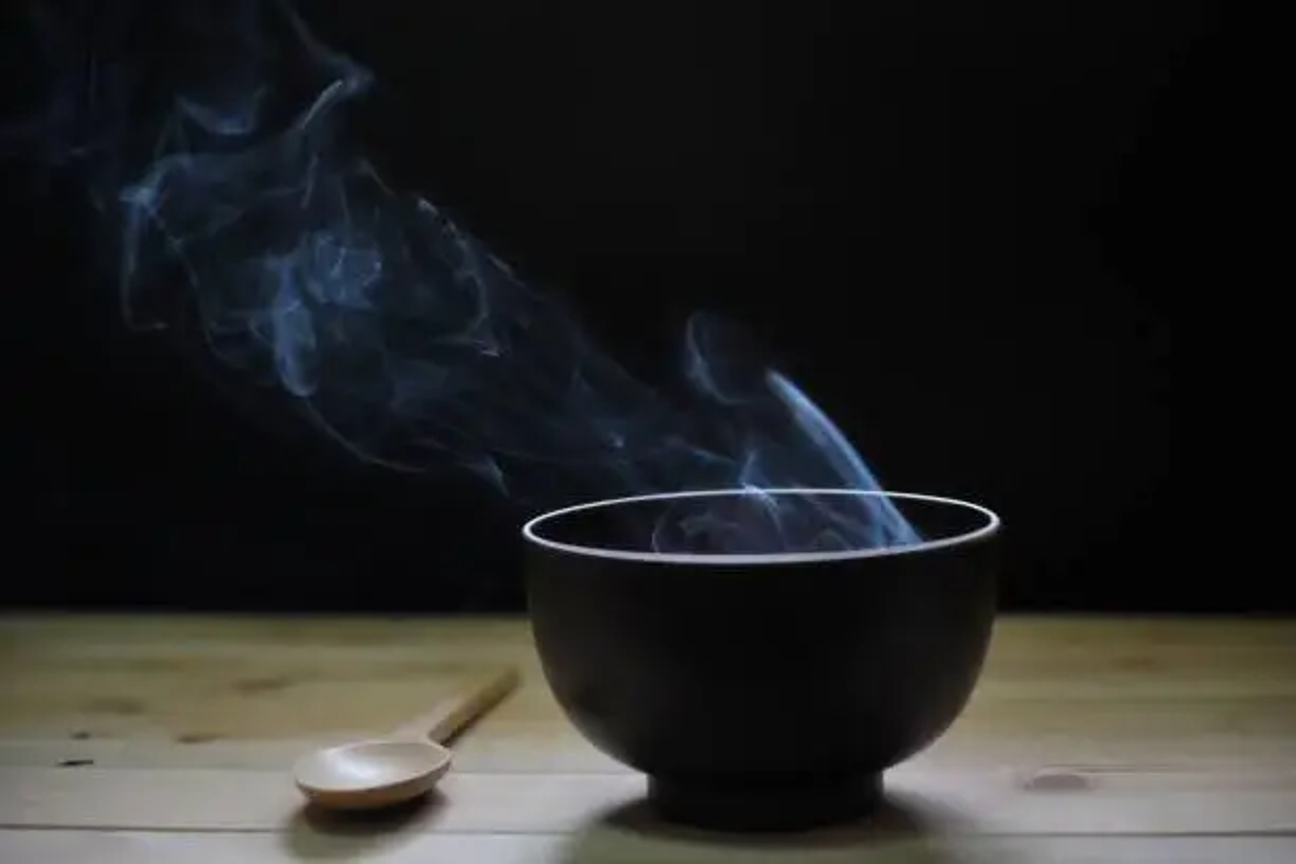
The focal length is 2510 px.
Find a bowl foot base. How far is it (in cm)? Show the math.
Position in the image: (765, 803)
Opposite edges: (651, 803), (882, 801)
Apparent size = sqrt((882 - 651)^2 + (803 - 801)^2) = 231 px
Real size: about 6.6 cm
Depth = focal length * real size / apparent size = 2510 * 6.6 / 231 = 71.7 cm
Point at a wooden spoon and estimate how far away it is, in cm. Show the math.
Position in the image: (399, 752)
Opposite edges: (310, 799), (517, 682)
Apparent size = sqrt((517 - 310)^2 + (799 - 682)^2) = 238 px
Real size: about 7.3 cm
Depth = focal length * real size / apparent size = 2510 * 7.3 / 238 = 77.0 cm
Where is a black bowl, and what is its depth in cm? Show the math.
Position in the image: (761, 655)
Opposite edges: (536, 646), (981, 655)
Apparent size = sqrt((981 - 536)^2 + (655 - 646)^2) = 445 px
Real size: about 12.1 cm
Depth = focal length * real size / apparent size = 2510 * 12.1 / 445 = 68.2 cm
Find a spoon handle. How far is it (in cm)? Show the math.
Position in the image: (460, 708)
Opposite edges: (399, 738), (517, 674)
Apparent size = sqrt((517 - 399)^2 + (738 - 674)^2) = 134 px
Real size: about 4.6 cm
Depth = focal length * real size / apparent size = 2510 * 4.6 / 134 = 86.2 cm
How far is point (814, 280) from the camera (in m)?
1.03
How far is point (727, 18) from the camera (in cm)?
102.2
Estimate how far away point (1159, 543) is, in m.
1.03
